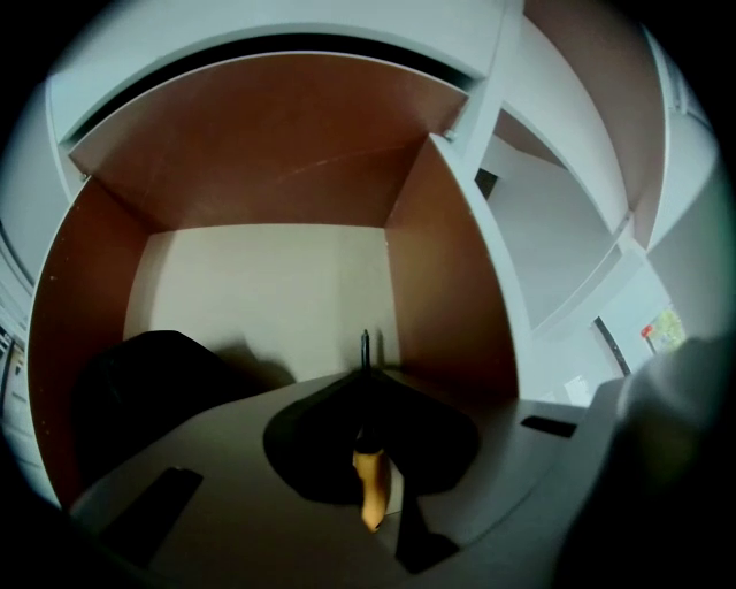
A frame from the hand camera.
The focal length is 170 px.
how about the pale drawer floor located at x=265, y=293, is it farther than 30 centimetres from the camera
No
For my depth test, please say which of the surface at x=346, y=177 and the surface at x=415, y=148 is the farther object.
The surface at x=346, y=177
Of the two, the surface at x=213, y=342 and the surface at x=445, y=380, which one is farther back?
The surface at x=213, y=342
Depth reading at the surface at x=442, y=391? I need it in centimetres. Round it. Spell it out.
Seven centimetres
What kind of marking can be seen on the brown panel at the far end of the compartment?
It has a faint, thin, light scratch-like line across it.
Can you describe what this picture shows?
A fisheye view shows a dark gripper and an object with a yellow-orange handle and a thin dark tip in front of an open drawer-like compartment with brown sides and a pale bottom, with white furniture around it.
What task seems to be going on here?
A gripper seems to be putting a tool-like object into an open drawer or taking it out.
